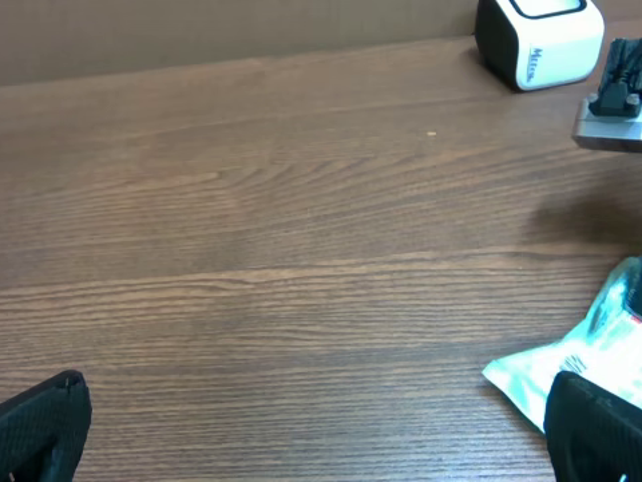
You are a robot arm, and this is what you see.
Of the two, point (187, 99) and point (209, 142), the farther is point (187, 99).
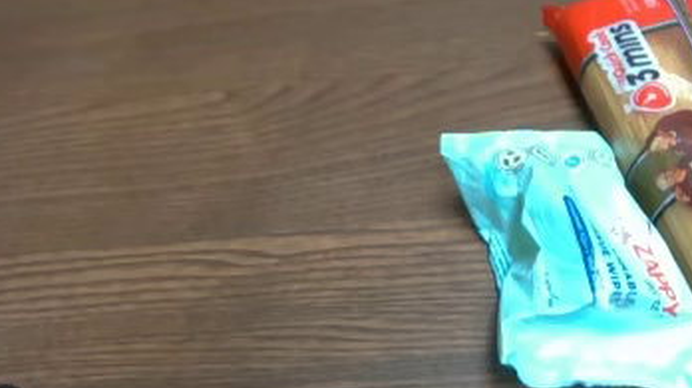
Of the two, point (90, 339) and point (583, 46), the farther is point (583, 46).
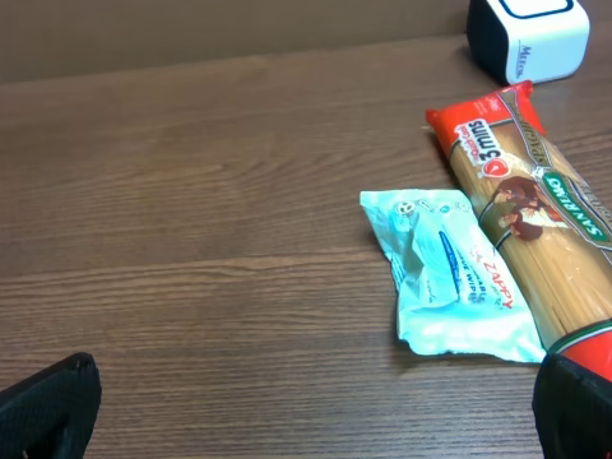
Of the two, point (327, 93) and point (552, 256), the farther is point (327, 93).
